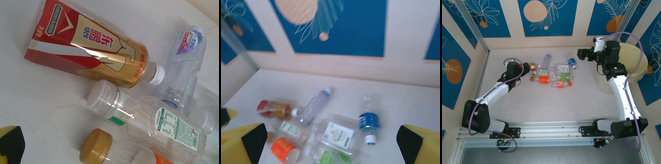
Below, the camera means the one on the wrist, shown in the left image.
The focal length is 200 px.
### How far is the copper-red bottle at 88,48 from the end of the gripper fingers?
about 0.132 metres

